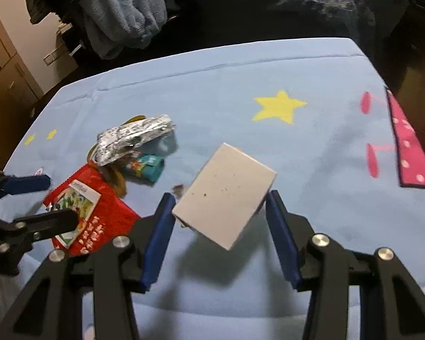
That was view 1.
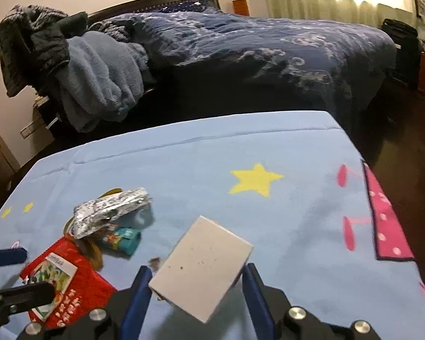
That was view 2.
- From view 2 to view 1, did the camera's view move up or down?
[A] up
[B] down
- B
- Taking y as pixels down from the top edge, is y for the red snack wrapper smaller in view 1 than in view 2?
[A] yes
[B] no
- A
